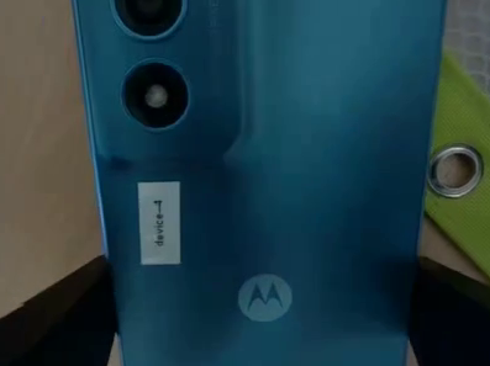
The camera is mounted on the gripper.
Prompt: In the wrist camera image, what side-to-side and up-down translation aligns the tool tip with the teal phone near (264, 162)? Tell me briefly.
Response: Just 0.2 centimeters to the right and 3.6 centimeters up.

